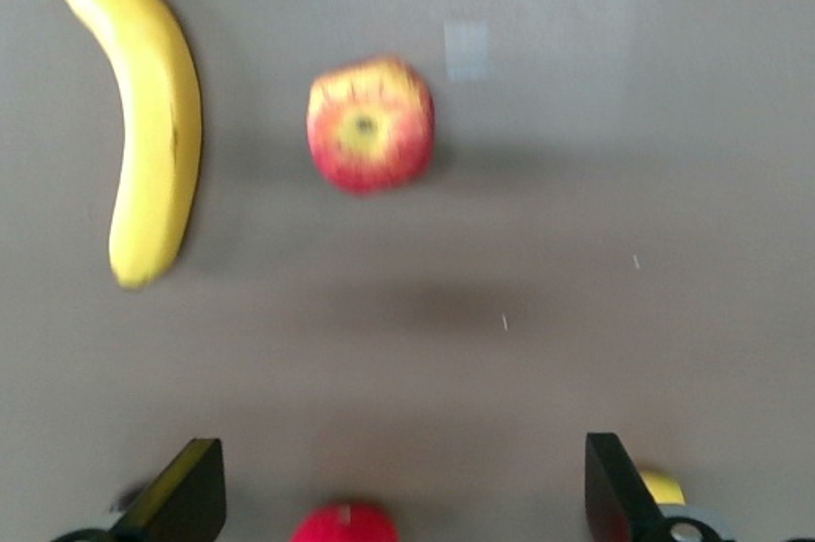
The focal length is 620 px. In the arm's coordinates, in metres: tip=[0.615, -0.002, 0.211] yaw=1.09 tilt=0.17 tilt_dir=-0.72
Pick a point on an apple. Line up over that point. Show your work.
Apple: pixel (370, 119)
Going straight down, the gripper lands at: (444, 230)
Gap right in the picture ≈ -0.033 m
Gap up in the picture ≈ 0.072 m
Picture right, in the arm's axes = (cos(yaw), sin(yaw)) = (cos(1.09), sin(1.09)) = (0.462, 0.887)
Picture up, in the arm's axes = (-sin(yaw), cos(yaw)) = (-0.887, 0.462)
Move = gap right × picture right + gap up × picture up = -0.033 × (0.462, 0.887) + 0.072 × (-0.887, 0.462) = (-0.079, 0.004) m
Target = tip + move = (0.615, -0.002) + (-0.079, 0.004) = (0.536, 0.002) m
Distance to move = √((-0.079)² + 0.004²) = 0.079 m
Already lined up (within 0.02 m)? 0.079 ≥ 0.02, so no
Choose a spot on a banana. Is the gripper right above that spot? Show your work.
Banana: pixel (141, 37)
Going straight down, the gripper lands at: (444, 230)
Gap right in the picture ≈ -0.156 m
Gap up in the picture ≈ 0.115 m
Picture right, in the arm's axes = (cos(yaw), sin(yaw)) = (cos(1.09), sin(1.09)) = (0.462, 0.887)
Picture up, in the arm's axes = (-sin(yaw), cos(yaw)) = (-0.887, 0.462)
Move = gap right × picture right + gap up × picture up = -0.156 × (0.462, 0.887) + 0.115 × (-0.887, 0.462) = (-0.174, -0.085) m
Target = tip + move = (0.615, -0.002) + (-0.174, -0.085) = (0.441, -0.087) m
Distance to move = √((-0.174)² + (-0.085)²) = 0.194 m
Lined up (within 0.02 m)? 0.194 ≥ 0.02, so no
